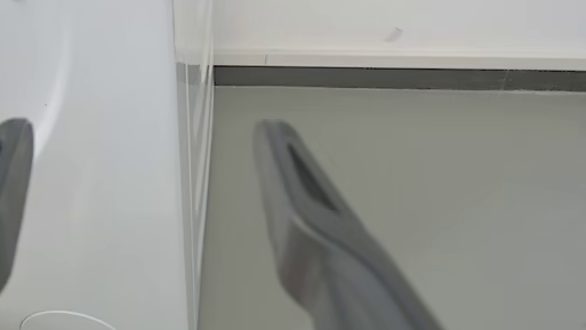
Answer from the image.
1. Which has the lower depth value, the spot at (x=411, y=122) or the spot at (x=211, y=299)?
The spot at (x=211, y=299)
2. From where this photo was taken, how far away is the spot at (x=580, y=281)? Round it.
Approx. 0.79 metres
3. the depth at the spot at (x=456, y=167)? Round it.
Approx. 0.92 metres
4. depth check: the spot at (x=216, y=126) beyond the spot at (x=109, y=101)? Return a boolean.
True
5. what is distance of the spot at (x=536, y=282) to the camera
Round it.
Approx. 0.78 metres
